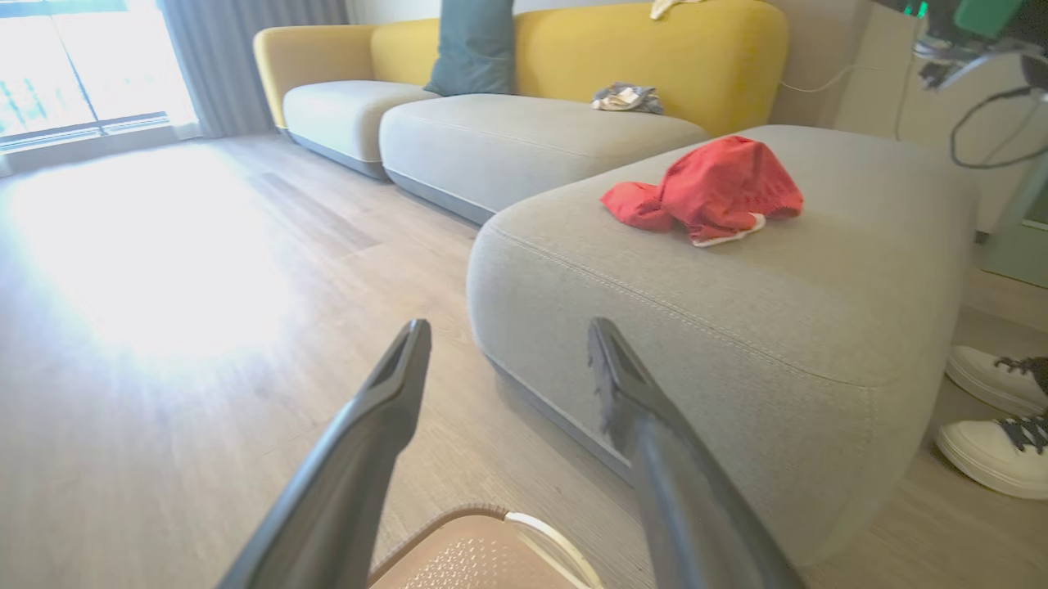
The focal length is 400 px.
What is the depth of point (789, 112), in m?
1.240
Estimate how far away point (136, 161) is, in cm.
224.5
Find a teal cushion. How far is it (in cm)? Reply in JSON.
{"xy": [476, 44], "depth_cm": 161.9}
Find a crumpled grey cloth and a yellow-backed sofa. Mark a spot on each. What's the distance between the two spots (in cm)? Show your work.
Crumpled grey cloth: at (626, 96), depth ≈ 118.1 cm
Yellow-backed sofa: at (654, 50), depth ≈ 123.7 cm
Gap across the image ≈ 20.6 cm
Depth gap = 123.7 - 118.1 = 5.6 cm
Total distance = √(gap across the image² + depth gap²) = √(20.6² + 5.6²) = 21.3 cm
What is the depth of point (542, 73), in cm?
156.4
